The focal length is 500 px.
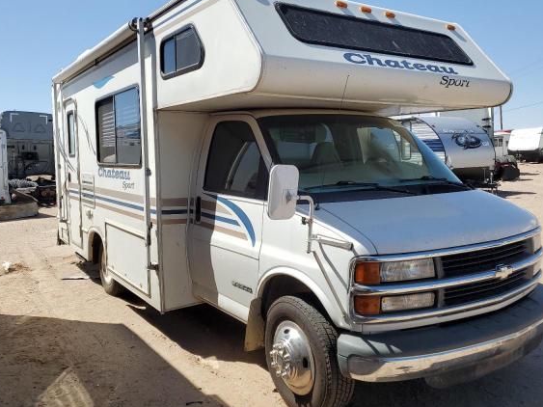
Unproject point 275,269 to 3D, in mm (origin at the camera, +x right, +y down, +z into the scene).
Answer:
(27, 460, 3509)

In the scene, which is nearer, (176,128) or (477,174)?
(176,128)

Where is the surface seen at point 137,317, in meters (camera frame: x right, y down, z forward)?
(-1.48, 1.26, 5.60)

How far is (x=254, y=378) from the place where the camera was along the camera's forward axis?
4.05 metres

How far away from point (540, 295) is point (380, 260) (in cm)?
164

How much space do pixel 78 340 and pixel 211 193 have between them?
2069mm

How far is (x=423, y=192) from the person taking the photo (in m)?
3.81

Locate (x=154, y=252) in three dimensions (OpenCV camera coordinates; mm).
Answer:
(-1057, 441, 4581)

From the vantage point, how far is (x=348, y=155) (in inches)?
159

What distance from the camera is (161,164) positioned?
14.7 feet

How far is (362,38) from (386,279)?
196 cm

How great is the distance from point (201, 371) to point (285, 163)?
189 cm

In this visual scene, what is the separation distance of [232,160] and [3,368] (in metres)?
2.63

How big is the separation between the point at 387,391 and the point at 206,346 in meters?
1.76

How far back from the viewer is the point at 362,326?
2.96 meters

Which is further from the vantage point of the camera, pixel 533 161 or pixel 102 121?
pixel 533 161

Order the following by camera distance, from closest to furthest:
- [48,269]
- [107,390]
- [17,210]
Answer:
[107,390]
[48,269]
[17,210]

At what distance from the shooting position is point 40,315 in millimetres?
5690

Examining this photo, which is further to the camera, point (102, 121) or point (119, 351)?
point (102, 121)

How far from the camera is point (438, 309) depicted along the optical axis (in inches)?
118

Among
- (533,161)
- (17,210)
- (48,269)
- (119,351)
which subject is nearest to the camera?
(119,351)

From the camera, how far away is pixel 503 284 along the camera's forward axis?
3.33m

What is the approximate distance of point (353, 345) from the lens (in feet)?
9.57
